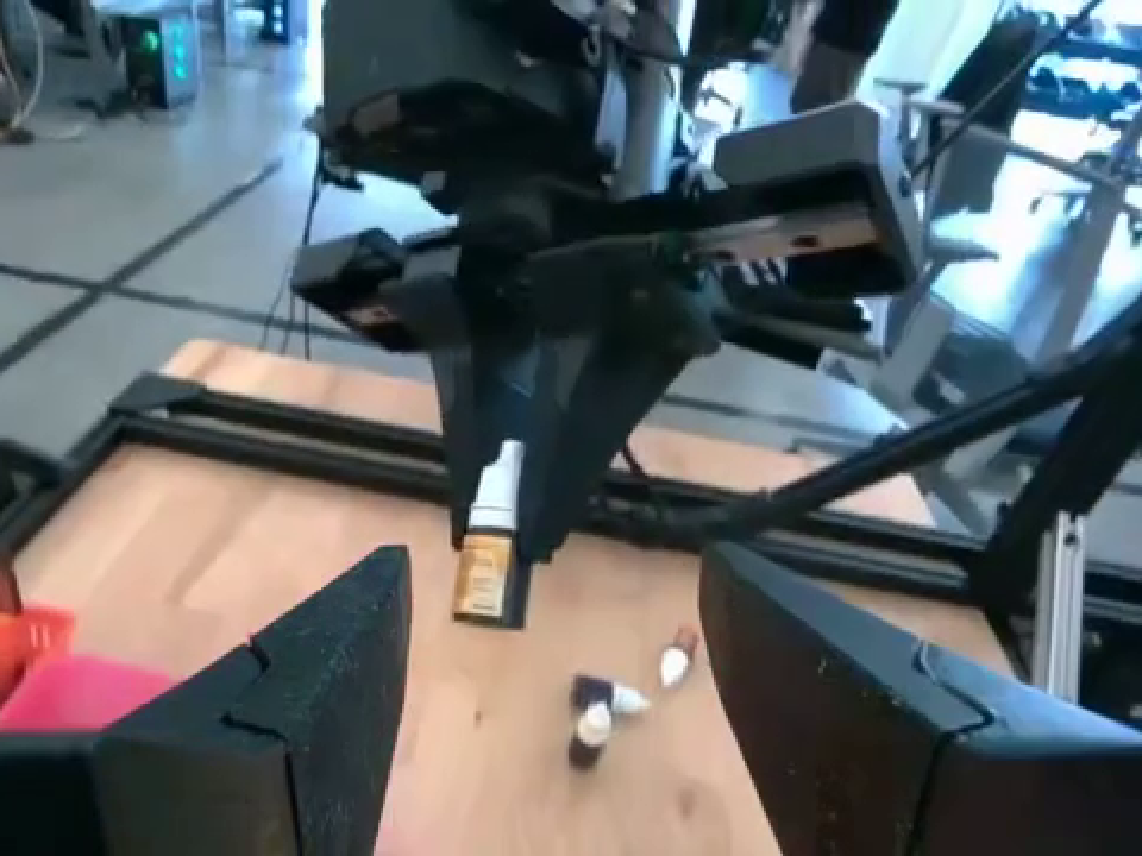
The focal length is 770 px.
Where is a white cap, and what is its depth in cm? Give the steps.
Location: (491, 512)
Opposite edges: (491, 526), (500, 448)
Size in pixels = √((500 - 491)² + (526 - 448)²) = 79 px
Real size ≈ 2.2 cm
Depth = focal length × real size / size in pixels = 770 × 2.2 / 79 = 21.4 cm
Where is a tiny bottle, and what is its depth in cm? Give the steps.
Location: (491, 586)
Opposite edges: (487, 623), (511, 441)
Size in pixels = √((511 - 487)² + (623 - 441)²) = 184 px
Real size ≈ 4.9 cm
Depth = focal length × real size / size in pixels = 770 × 4.9 / 184 = 20.5 cm
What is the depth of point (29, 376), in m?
2.126
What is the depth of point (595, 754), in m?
0.448
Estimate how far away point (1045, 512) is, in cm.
55.1
